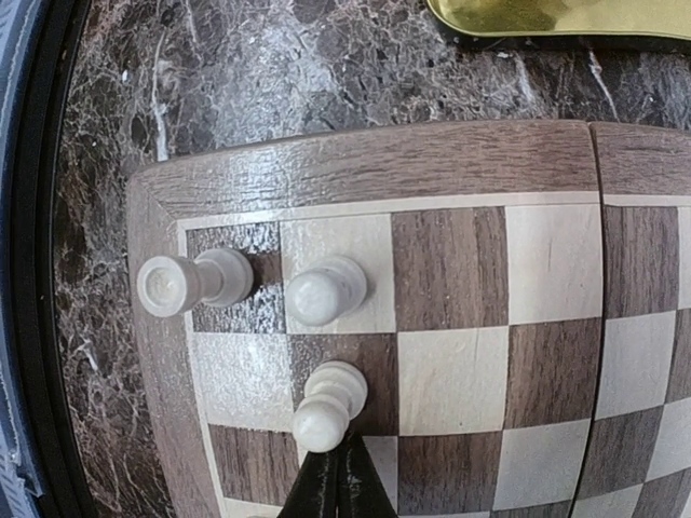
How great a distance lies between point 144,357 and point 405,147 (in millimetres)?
104

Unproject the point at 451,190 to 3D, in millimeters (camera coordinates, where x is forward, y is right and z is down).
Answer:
(89, 29, -17)

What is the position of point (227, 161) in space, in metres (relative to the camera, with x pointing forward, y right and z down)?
(0.100, -0.031, -0.028)

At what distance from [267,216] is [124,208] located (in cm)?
7.9

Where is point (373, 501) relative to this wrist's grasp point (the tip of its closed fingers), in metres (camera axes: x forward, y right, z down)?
(-0.032, 0.007, -0.005)

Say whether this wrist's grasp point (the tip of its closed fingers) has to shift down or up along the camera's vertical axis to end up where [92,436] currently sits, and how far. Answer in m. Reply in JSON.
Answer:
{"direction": "down", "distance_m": 0.039}

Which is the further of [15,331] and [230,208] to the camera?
[15,331]

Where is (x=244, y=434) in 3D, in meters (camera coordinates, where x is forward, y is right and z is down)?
(0.103, -0.028, 0.054)

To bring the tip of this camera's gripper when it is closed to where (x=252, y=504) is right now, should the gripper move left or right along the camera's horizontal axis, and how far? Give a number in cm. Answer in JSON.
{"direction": "left", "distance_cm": 2.9}

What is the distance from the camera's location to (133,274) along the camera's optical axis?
0.108 m

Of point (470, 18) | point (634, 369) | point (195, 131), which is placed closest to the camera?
point (634, 369)

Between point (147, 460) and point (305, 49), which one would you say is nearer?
point (305, 49)

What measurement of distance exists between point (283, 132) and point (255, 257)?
0.049 meters

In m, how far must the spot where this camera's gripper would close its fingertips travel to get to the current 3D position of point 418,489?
0.029

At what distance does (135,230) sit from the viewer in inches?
4.23

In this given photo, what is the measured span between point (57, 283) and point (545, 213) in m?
0.201

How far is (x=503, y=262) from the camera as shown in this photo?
0.087 meters

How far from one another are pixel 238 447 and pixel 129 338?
7.1 cm

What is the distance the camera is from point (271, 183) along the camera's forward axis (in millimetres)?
98

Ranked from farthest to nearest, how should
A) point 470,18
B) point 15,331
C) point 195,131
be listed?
point 15,331 → point 195,131 → point 470,18

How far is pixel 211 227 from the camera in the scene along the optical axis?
0.334ft

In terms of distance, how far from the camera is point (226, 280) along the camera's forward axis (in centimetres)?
8.9

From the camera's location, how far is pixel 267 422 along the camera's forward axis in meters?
0.102

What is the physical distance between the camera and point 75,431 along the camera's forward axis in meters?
0.151

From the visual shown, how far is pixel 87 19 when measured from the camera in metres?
0.139

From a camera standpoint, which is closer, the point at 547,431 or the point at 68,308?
the point at 547,431

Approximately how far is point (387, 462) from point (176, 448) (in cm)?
7.2
